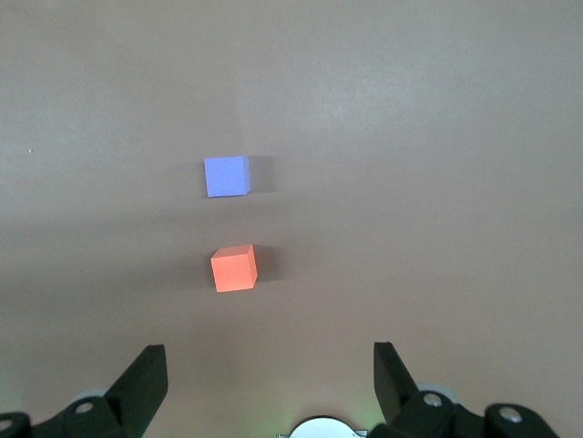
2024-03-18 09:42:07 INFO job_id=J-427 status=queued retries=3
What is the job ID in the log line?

J-427

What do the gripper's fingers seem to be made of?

Dark plastic or metal

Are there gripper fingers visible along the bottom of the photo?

Yes, two gripper fingers reach in from the bottom corners.

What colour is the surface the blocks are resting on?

Greyish beige

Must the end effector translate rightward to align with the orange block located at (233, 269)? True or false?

False.

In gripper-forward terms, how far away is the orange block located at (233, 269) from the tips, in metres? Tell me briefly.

Estimated 0.41 m.

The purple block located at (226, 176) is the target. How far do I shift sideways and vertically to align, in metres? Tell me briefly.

Approximately 0.09 m left and 0.08 m up.

